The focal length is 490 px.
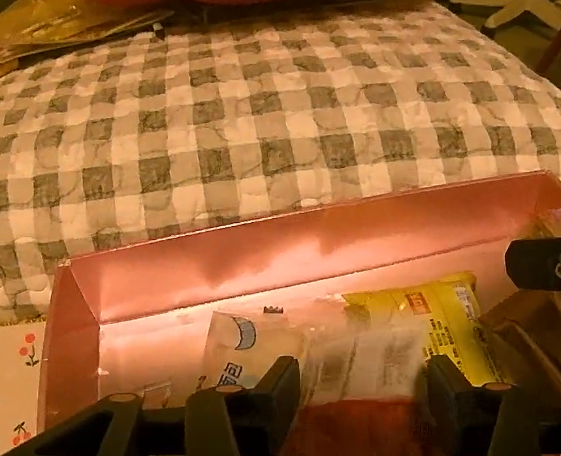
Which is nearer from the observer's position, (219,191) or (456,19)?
(219,191)

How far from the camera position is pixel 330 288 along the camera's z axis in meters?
0.24

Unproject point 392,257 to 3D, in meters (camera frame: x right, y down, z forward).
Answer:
(0.057, 0.015, 0.244)

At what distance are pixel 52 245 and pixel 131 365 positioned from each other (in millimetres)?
74

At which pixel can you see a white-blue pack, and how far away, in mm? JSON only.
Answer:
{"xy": [237, 351], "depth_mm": 197}

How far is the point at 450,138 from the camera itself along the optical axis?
244 mm

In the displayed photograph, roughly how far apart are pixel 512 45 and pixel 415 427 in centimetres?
158.4

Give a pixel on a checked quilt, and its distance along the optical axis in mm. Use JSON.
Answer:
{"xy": [251, 123], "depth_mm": 245}

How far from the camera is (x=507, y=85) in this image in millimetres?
268

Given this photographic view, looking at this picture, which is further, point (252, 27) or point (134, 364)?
point (252, 27)

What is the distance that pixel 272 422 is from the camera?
10.4cm

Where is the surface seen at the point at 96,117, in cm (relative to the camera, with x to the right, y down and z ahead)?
(-10.5, -6.1, 25.5)

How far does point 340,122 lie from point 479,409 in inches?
6.97

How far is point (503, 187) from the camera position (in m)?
0.23

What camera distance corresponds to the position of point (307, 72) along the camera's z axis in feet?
0.88

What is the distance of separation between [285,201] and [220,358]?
83 millimetres

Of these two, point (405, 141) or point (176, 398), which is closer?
point (176, 398)

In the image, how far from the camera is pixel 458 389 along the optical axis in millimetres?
106

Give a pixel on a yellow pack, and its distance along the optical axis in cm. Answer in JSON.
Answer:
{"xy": [446, 319], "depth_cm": 18.6}

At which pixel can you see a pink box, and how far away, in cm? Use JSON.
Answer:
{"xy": [262, 259], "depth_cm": 23.0}

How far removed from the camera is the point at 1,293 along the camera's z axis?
0.759ft
